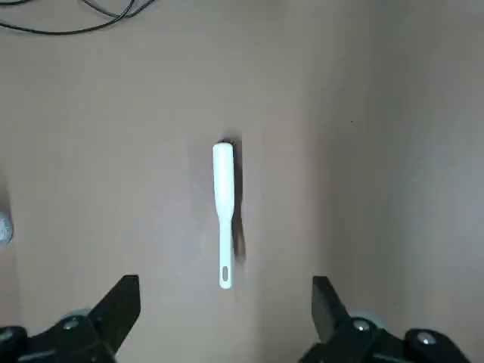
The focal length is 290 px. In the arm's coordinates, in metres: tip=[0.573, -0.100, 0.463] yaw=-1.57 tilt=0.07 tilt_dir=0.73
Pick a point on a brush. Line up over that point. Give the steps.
Brush: at (224, 197)
Where the gripper would land: (253, 193)
Gap right in the image ≈ -0.054 m
Gap up in the image ≈ -0.001 m
Image right, in the arm's axes = (cos(yaw), sin(yaw)) = (cos(-1.57), sin(-1.57)) = (0.001, -1.000)
Image up, in the arm's axes = (-sin(yaw), cos(yaw)) = (1.000, 0.001)
Move = gap right · image right + gap up · image up = -0.054 · (0.001, -1.000) + (-0.001) · (1.000, 0.001) = (-0.001, 0.054) m
Target = tip + move = (0.573, -0.100) + (-0.001, 0.054) = (0.572, -0.046) m
Length of the move = √((-0.001)² + 0.054²) = 0.054 m
Lined up already (within 0.02 m)? 0.054 ≥ 0.02, so no
